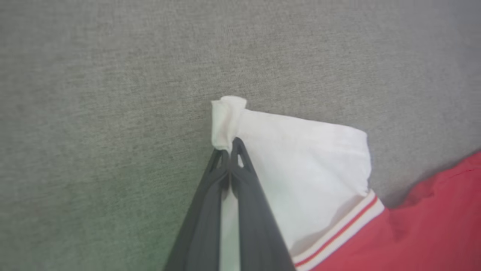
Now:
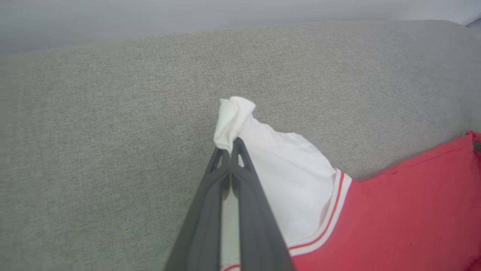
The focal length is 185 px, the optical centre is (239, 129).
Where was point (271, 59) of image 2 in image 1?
[288, 10]
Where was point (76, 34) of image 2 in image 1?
out of view
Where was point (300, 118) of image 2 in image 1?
[320, 108]
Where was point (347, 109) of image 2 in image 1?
[383, 98]
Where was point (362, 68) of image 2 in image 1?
[408, 40]
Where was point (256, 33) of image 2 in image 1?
out of view
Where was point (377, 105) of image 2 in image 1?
[419, 96]
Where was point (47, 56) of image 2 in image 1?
out of view
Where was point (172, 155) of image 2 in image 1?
[120, 159]
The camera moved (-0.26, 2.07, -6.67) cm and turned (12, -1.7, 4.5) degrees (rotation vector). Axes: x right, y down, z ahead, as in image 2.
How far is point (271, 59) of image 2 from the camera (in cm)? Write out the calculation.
In image 1: (288, 10)
Lens distortion: small
Corrected for the turn = (288, 10) rotated by (-12, 1.7, -4.5) degrees = (281, 55)
Parallax in x = 281 - 271 = 10 px
Pixels from centre = 281 - 239 = 42 px
Depth = (focal length * move right - pixels from centre * move ahead) / parallax = (185 * (-0.26) - 42 * (-6.67)) / 10 = (-48.1 - (-280.14)) / 10 = 232.04 / 10 = 23.2 cm
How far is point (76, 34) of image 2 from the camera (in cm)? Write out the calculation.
In image 1: out of view, so can't triangulate
Estimated depth: about 29.7 cm
